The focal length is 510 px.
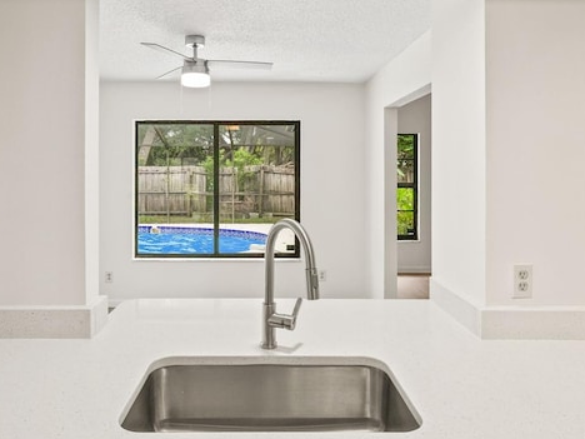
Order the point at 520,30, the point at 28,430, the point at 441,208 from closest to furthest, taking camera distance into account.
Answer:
the point at 28,430, the point at 520,30, the point at 441,208

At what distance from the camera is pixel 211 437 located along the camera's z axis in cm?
88

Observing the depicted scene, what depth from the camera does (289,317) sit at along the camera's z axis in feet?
4.45

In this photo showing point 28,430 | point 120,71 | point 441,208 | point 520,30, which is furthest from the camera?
point 120,71

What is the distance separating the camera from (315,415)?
1.33 metres

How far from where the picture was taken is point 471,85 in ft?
5.49

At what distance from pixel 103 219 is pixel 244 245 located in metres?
1.56

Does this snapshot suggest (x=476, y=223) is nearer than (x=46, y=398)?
No

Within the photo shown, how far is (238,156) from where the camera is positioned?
5.82 meters

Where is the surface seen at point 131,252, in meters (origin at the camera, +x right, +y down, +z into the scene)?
(-1.73, 0.35, 5.40)

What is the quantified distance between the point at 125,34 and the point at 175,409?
10.4ft

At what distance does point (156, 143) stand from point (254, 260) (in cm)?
172

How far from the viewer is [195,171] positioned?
5.81 m

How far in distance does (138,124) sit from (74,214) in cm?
426

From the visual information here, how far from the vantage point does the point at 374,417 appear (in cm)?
131

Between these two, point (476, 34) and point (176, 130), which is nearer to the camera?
point (476, 34)

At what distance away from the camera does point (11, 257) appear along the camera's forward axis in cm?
151

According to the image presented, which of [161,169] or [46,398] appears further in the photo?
[161,169]

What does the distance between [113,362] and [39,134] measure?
729 millimetres

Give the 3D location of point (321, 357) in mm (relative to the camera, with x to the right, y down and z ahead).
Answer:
(75, 357, 1336)

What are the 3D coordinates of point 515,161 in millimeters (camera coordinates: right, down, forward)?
(672, -174, 1586)

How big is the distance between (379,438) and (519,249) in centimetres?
93

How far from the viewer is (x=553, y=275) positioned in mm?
1605
